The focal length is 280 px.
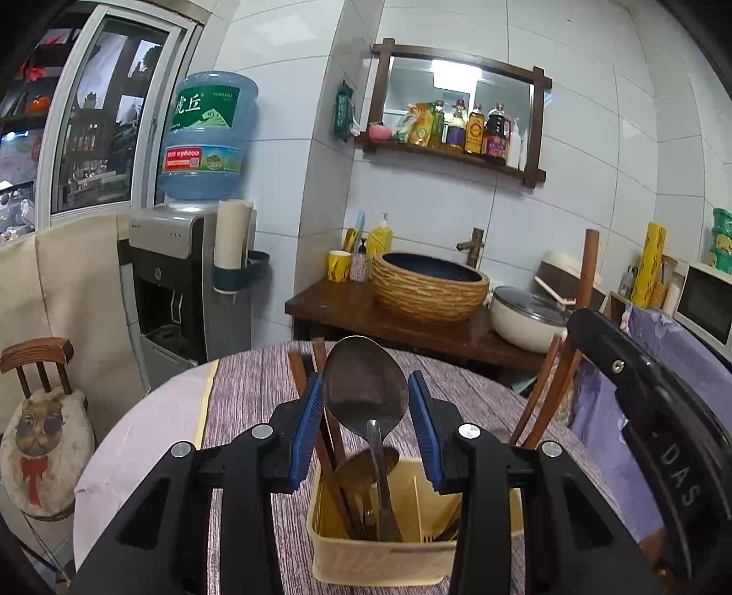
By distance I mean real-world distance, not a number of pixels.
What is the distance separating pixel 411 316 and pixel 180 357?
0.690 metres

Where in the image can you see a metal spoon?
[365, 389]

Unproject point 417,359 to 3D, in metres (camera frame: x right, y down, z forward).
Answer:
(0.112, 0.114, 0.598)

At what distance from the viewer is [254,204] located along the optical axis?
0.784 meters

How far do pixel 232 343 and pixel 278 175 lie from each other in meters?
0.542

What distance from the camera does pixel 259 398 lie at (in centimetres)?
40.0

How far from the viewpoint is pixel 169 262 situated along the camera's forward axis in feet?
1.922

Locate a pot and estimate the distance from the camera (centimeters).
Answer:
(526, 316), 65.1 centimeters

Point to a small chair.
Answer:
(37, 412)

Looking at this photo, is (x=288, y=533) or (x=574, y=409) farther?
(x=574, y=409)

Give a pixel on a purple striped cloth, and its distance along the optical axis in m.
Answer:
(256, 389), 0.418 m

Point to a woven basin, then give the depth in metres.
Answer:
[428, 286], 0.712 metres

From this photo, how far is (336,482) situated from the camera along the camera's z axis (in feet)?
0.500

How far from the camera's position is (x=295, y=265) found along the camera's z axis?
2.691 feet

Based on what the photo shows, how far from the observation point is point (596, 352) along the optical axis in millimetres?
88

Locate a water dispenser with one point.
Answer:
(183,275)

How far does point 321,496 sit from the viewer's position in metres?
0.149

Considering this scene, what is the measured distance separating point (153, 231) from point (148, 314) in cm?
30.0

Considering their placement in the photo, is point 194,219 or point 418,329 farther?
point 418,329

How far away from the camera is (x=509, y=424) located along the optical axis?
422 millimetres

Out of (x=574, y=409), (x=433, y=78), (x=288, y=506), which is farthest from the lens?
(x=433, y=78)

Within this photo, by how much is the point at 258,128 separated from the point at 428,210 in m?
0.698

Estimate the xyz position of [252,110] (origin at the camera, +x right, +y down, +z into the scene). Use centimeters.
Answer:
(-33.5, -57.7, 62.3)
